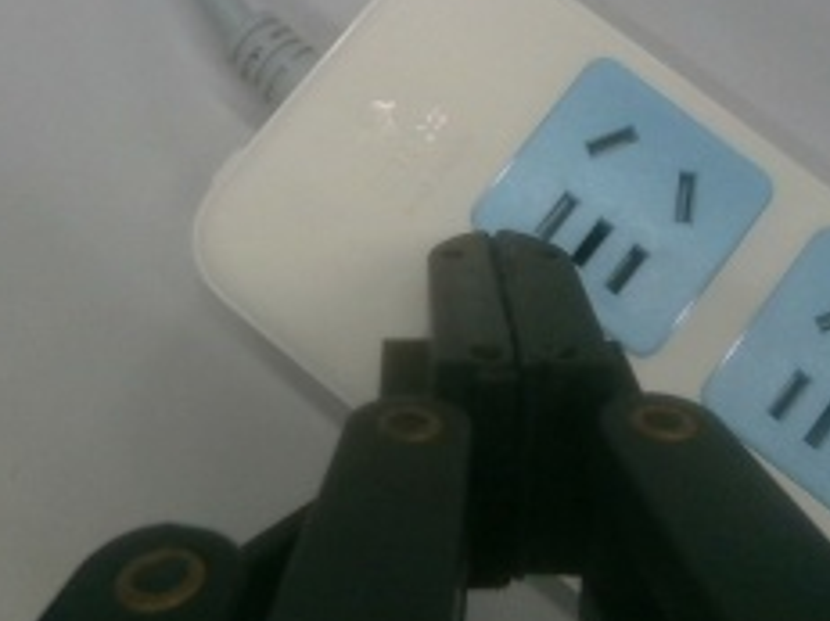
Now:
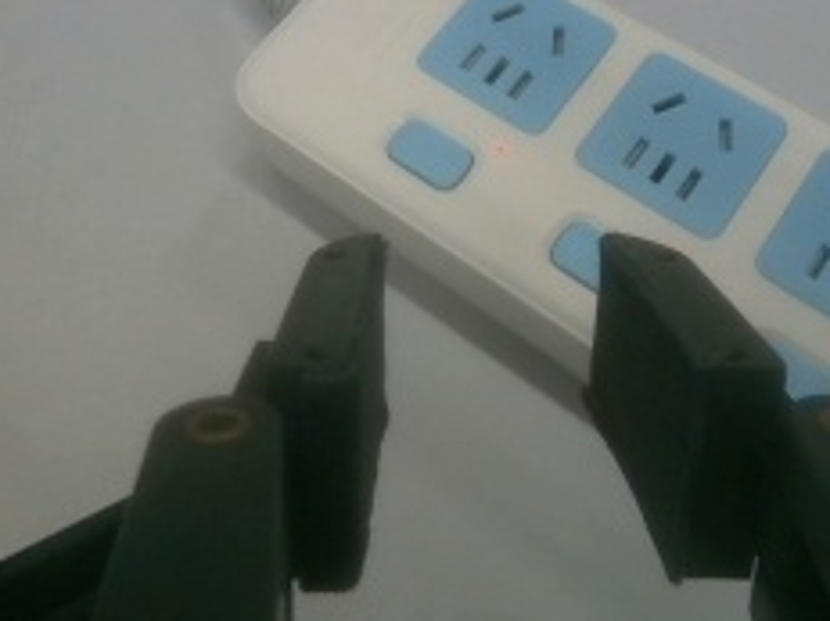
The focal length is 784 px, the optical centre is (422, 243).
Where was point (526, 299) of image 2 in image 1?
hidden
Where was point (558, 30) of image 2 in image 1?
[686, 177]
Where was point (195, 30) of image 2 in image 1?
[135, 66]
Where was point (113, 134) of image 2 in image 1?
[20, 228]
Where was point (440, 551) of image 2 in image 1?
out of view
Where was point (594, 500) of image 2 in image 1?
out of view
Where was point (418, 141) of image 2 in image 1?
hidden
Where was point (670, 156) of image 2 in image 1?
out of view
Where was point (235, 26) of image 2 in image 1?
[192, 63]
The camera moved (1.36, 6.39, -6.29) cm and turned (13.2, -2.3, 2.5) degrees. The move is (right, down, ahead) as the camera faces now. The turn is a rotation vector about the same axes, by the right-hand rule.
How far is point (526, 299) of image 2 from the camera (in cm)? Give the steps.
In image 1: hidden, so can't triangulate
Depth ≈ 15.7 cm
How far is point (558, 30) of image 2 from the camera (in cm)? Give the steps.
In image 1: (686, 177)
Lens distortion: small
Corrected for the turn = (686, 177) rotated by (-13.2, 2.3, -2.5) degrees = (724, 346)
Disparity in y = 346 - 30 = 316 px
Pixels from centre = 346 - 243 = 103 px
Depth = (focal length * move down - pixels from centre * move ahead) / disparity = (784 * 6.39 - 103 * (-6.29)) / 316 = (5009.76 - (-647.87)) / 316 = 5657.63 / 316 = 17.9 cm
